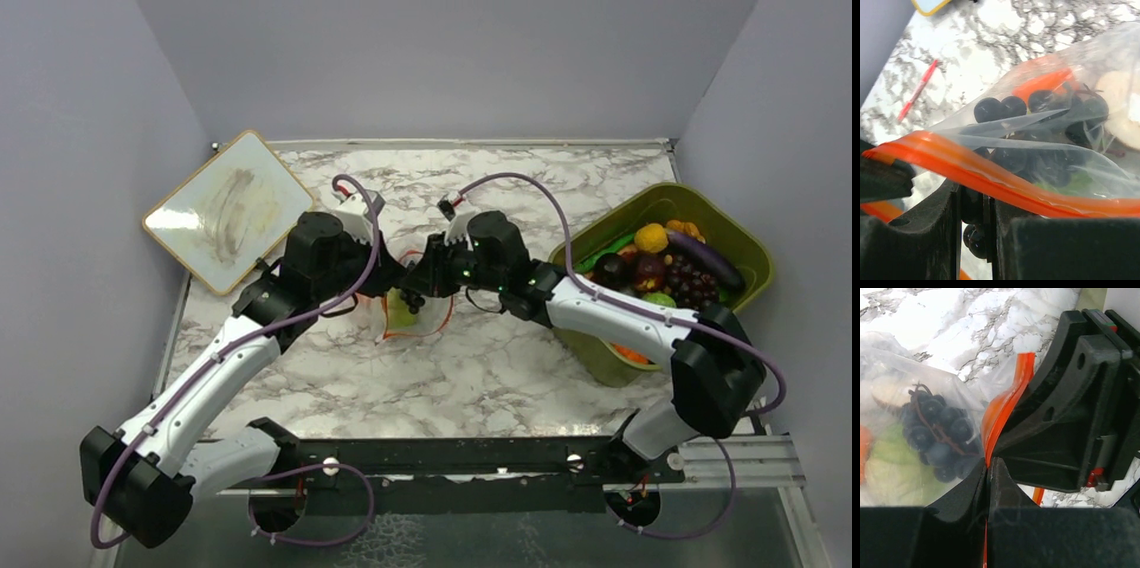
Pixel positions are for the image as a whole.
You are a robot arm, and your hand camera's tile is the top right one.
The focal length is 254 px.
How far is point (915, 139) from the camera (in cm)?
9.2
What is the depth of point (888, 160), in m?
0.105
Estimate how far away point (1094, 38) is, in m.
0.299
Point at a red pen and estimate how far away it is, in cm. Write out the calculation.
Location: (919, 87)
Opposite edges: (899, 121), (937, 59)
Size in the image = sqrt((937 - 899)^2 + (121 - 59)^2) = 73 px
Actual size ≈ 14.0 cm
Depth = focal length * actual size / size in the image = 254 * 14.0 / 73 = 48.7 cm
